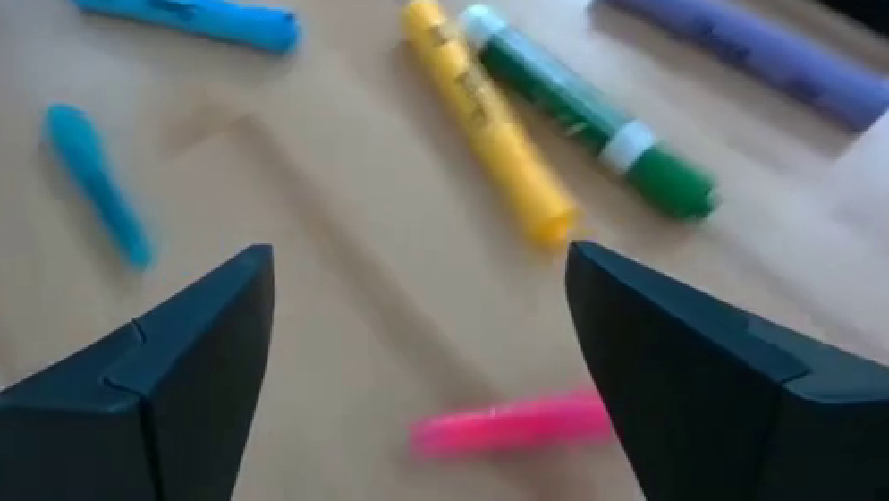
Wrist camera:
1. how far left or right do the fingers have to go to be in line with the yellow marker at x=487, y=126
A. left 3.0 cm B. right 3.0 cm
B. right 3.0 cm
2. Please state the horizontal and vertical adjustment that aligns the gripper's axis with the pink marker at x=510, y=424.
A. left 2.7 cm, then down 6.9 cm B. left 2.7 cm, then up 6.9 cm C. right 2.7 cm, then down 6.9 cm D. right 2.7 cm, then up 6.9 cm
C. right 2.7 cm, then down 6.9 cm
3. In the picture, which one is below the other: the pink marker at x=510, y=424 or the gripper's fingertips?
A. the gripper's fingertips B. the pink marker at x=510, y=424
B. the pink marker at x=510, y=424
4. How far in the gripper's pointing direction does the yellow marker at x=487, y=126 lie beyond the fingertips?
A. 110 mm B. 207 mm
A. 110 mm
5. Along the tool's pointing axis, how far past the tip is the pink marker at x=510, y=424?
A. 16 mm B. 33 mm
B. 33 mm
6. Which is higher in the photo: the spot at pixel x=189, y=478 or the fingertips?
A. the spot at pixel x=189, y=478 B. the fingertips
B. the fingertips
